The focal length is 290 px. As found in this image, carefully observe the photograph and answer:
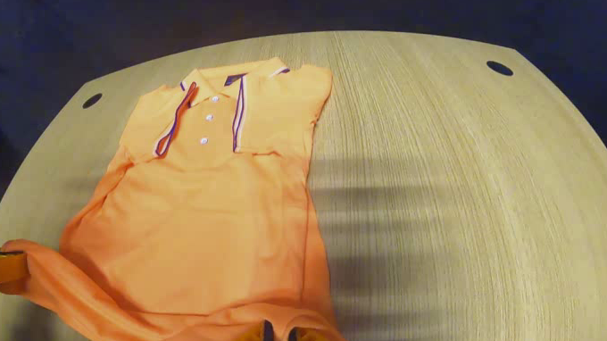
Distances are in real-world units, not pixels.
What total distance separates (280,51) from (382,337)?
518mm

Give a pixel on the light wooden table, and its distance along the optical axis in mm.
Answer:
(487, 220), 220 mm

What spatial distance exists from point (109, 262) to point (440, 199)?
0.319m

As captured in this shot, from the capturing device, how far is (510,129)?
302 mm

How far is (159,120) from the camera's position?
14.54 inches

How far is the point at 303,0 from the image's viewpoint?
1.565 ft

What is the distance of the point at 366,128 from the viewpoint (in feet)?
1.040

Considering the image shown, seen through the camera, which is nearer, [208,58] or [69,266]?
[69,266]

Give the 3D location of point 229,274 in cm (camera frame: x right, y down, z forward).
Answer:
(-5.7, 9.2, 20.5)

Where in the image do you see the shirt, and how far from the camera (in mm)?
(206, 226), 239 mm

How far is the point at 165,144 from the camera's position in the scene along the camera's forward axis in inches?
12.62

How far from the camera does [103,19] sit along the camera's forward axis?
44.9 centimetres

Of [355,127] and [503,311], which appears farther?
[355,127]

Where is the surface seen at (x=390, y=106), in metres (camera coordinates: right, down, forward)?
(0.110, -0.093, 0.344)

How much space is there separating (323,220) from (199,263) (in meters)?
0.113

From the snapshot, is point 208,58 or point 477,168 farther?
point 208,58

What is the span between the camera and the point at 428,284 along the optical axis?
0.190 m

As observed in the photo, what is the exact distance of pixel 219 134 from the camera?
32.9 centimetres

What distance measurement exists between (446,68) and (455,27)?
0.666 feet
